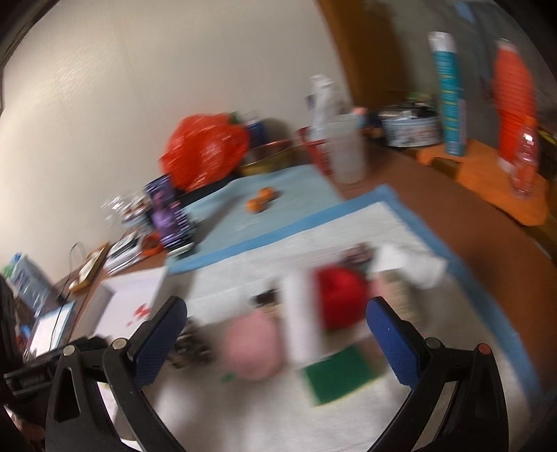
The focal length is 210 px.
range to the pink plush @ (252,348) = 18.5 cm.
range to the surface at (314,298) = 18.7 cm.
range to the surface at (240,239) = 40.8 cm.
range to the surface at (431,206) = 30.2 cm.
